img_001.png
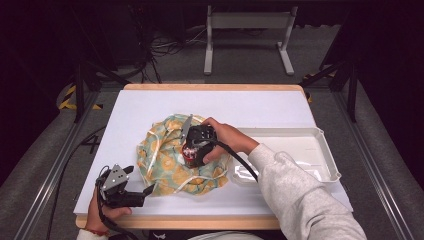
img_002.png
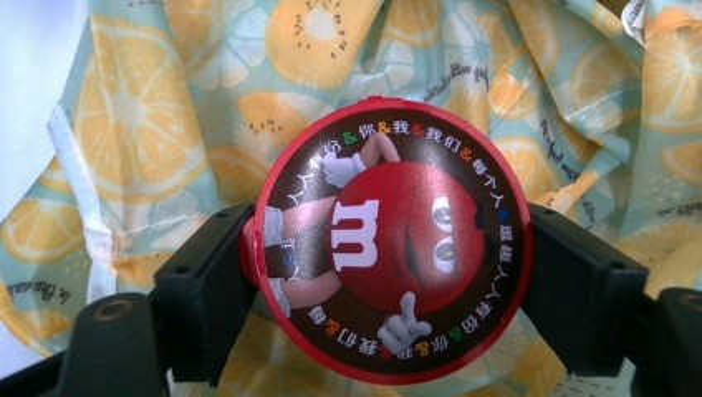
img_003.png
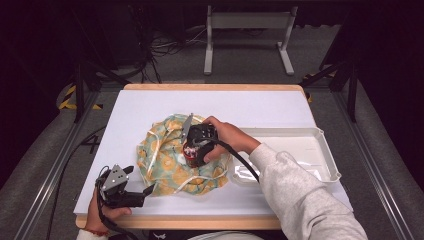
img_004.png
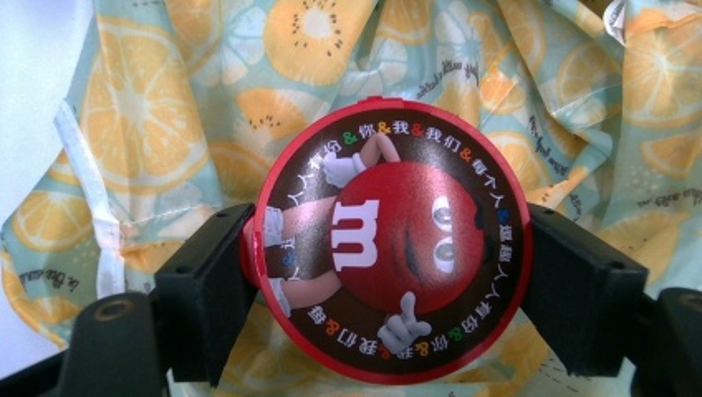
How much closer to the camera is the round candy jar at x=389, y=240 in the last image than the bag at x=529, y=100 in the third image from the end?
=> 82 mm
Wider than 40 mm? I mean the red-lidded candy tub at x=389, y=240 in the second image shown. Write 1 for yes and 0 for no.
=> 1
